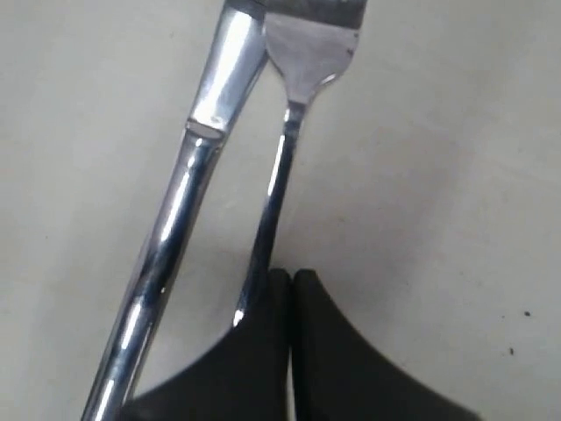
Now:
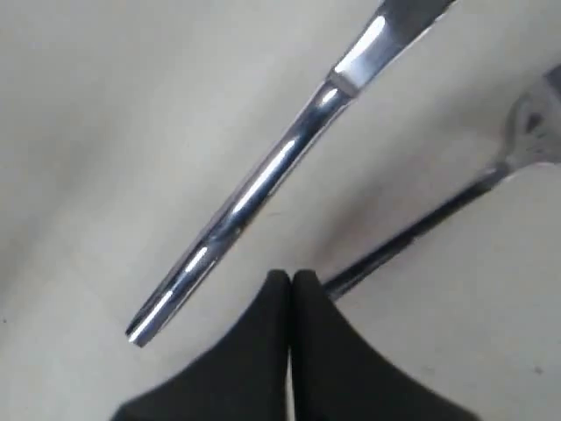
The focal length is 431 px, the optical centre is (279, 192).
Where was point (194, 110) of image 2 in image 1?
[56, 203]
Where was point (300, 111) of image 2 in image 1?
[171, 170]
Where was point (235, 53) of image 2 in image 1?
[81, 130]
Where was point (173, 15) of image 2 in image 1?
out of view
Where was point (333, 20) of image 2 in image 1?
[173, 68]
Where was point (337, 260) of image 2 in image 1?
hidden
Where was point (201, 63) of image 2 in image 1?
[47, 151]
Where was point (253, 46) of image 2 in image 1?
[99, 118]
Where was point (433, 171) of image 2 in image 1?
[327, 190]
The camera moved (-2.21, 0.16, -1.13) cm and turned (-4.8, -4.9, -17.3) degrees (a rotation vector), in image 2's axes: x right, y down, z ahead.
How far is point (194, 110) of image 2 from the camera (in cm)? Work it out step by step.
In image 1: (56, 203)
Lens distortion: small
With the camera's turn undone = (56, 203) rotated by (4.8, 4.9, 17.3) degrees = (111, 108)
Disparity in x = 111 − 194 = -83 px
Pixels from centre = 111 − 279 = -168 px
Depth = (focal length × move right − pixels from centre × move ahead) / disparity = (431 × (-2.21) − (-168) × (-1.13)) / (-83) = (-952.51 − 189.84) / (-83) = -1142.35 / (-83) = 13.8 cm
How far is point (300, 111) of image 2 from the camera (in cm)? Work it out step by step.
In image 1: (171, 170)
Lens distortion: small
With the camera's turn undone = (171, 170) rotated by (4.8, 4.9, 17.3) degrees = (225, 109)
Disparity in x = 225 − 300 = -75 px
Pixels from centre = 225 − 279 = -54 px
Depth = (focal length × move right − pixels from centre × move ahead) / disparity = (431 × (-2.21) − (-54) × (-1.13)) / (-75) = (-952.51 − 61.02) / (-75) = -1013.53 / (-75) = 13.5 cm
